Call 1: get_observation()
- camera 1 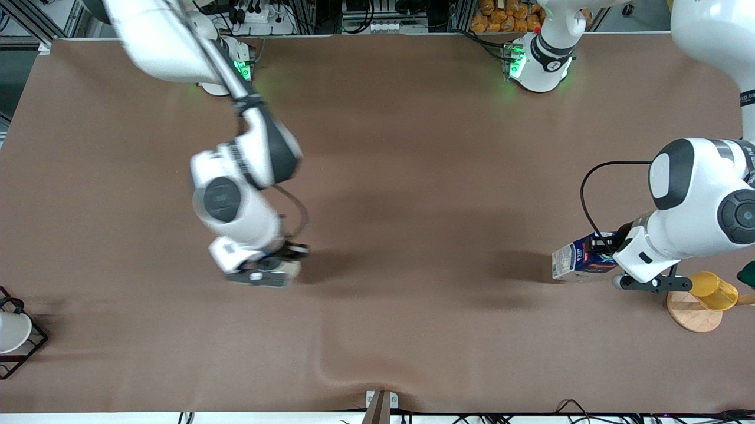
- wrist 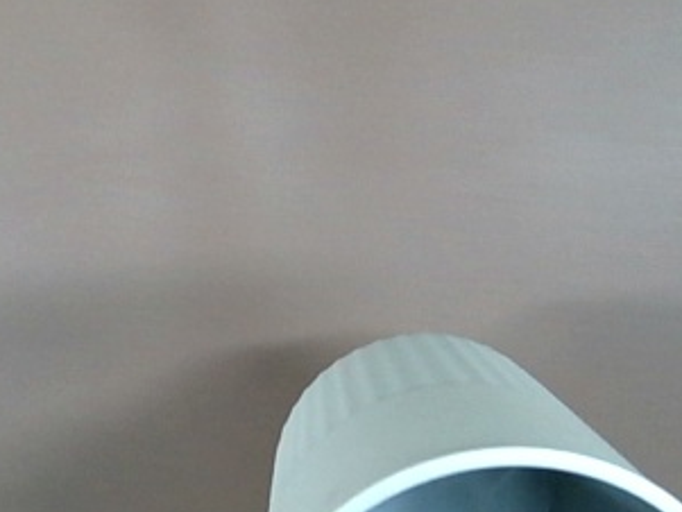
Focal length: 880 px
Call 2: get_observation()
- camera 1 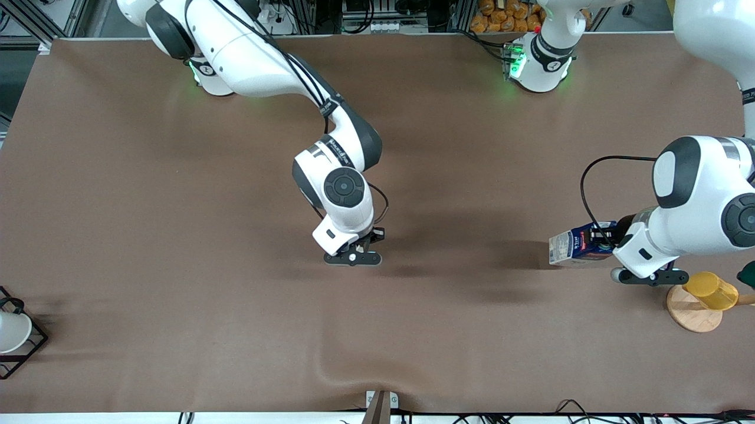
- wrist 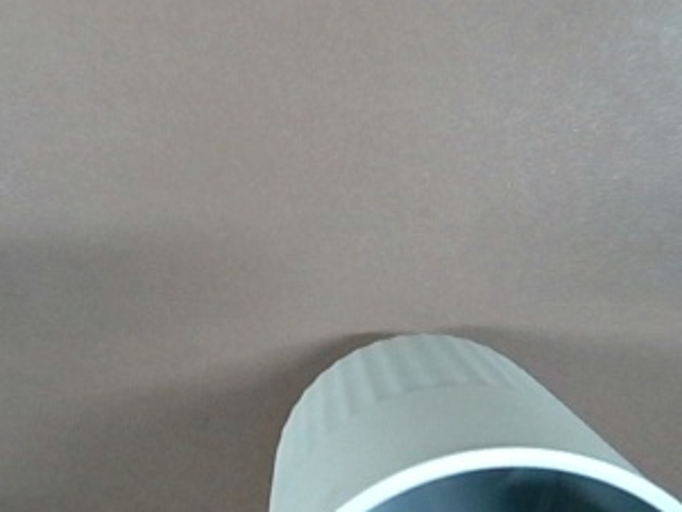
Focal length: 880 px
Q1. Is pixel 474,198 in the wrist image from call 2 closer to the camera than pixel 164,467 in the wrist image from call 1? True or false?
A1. true

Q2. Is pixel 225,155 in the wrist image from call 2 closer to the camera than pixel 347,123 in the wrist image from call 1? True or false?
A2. true

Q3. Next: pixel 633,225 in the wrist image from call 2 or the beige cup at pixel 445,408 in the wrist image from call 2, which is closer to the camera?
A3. beige cup at pixel 445,408 in the wrist image from call 2

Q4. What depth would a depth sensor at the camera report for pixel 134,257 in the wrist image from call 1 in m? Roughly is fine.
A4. 0.32

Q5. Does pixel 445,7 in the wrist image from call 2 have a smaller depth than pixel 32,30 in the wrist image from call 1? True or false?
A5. true

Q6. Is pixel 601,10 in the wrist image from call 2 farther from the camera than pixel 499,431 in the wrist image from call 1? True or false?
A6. true

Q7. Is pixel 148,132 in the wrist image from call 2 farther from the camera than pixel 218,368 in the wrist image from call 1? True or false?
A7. false

